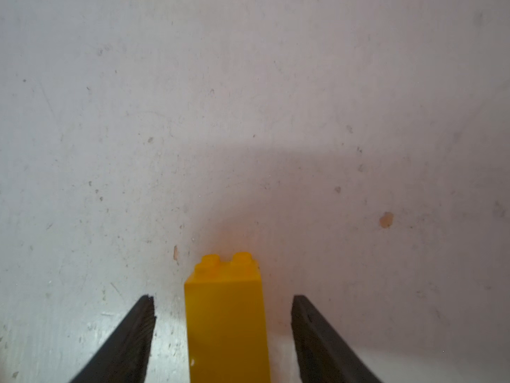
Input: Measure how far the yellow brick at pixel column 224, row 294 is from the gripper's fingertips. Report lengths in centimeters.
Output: About 0.7 cm.
